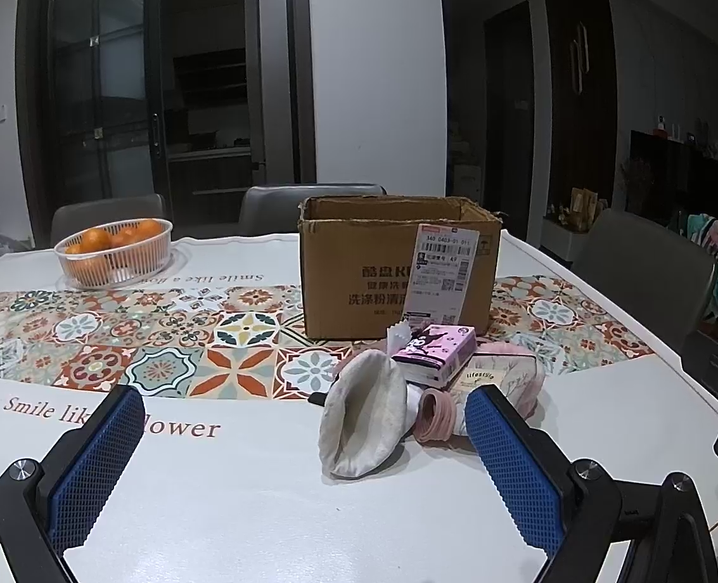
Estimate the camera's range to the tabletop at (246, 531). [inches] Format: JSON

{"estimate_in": 9.1}

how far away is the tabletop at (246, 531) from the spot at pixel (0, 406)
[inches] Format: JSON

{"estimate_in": 13.1}

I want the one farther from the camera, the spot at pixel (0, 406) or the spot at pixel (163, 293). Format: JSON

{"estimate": "spot at pixel (163, 293)"}

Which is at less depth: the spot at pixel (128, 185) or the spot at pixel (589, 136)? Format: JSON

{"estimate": "spot at pixel (128, 185)"}

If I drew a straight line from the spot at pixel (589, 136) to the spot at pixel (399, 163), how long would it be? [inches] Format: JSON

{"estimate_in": 71.3}

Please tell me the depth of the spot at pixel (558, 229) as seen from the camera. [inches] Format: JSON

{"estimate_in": 94.4}

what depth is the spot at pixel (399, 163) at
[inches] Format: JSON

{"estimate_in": 64.5}

